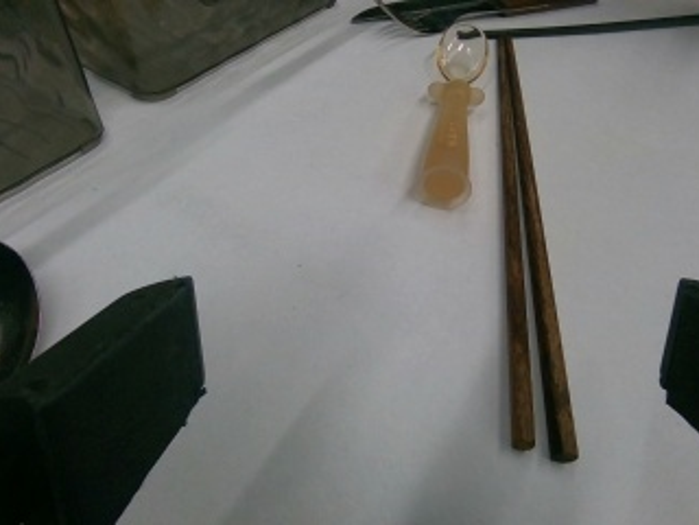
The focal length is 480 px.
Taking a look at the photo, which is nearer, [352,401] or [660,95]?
[352,401]

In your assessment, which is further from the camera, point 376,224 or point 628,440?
point 376,224

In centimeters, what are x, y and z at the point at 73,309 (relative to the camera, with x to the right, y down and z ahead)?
(-8.1, 1.4, 14.7)

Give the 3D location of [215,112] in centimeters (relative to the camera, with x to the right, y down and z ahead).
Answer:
(-5.8, -6.5, 21.2)

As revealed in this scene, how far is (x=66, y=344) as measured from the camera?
66 mm

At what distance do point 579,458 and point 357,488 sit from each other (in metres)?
0.064

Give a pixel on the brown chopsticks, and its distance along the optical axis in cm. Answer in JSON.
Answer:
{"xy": [514, 263], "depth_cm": 16.7}

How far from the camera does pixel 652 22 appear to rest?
1.081ft

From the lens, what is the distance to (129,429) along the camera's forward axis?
68 mm

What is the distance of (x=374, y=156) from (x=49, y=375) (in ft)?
0.535

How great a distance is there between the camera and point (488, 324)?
15.5 cm

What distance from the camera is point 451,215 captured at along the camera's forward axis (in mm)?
186

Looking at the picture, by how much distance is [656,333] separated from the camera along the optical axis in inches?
6.24

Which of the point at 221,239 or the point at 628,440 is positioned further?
the point at 221,239

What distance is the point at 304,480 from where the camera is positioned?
12.2 centimetres

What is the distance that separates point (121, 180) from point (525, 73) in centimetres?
21.8

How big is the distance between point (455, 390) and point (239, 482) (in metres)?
0.064

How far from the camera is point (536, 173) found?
8.19 inches
